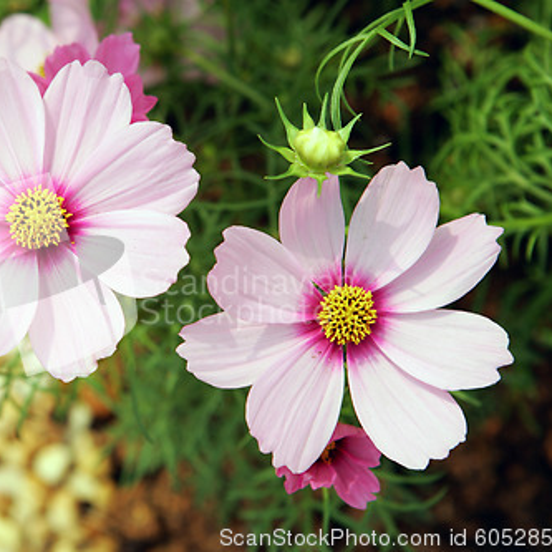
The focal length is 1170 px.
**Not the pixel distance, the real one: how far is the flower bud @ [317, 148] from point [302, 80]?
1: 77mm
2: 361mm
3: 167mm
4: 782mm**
3

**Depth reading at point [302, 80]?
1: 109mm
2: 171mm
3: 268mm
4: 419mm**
4

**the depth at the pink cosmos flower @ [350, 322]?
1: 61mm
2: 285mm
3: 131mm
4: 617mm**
2

